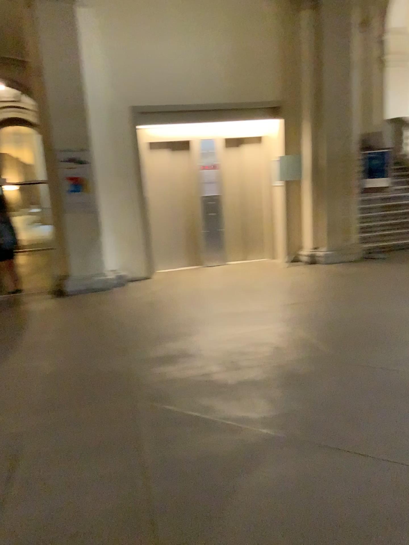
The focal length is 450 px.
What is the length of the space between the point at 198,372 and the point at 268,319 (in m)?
1.44

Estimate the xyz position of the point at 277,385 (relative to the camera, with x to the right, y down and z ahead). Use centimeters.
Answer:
(54, 88, 335)

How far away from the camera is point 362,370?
3.48 m

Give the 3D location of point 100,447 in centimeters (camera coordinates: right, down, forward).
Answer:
(-62, 108, 271)

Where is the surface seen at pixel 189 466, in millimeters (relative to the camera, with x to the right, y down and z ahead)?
(-76, 1093, 2479)

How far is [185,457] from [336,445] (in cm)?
86

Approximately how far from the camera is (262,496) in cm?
222

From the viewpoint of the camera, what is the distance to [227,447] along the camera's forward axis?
2631mm

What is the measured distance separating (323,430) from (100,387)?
171 cm

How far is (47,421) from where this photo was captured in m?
3.05

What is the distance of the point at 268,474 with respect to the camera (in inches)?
93.3

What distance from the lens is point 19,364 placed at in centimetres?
405

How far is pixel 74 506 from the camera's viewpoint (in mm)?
2234

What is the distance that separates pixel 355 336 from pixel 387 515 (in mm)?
2260

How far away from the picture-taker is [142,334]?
468 centimetres

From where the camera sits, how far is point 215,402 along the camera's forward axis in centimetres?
317
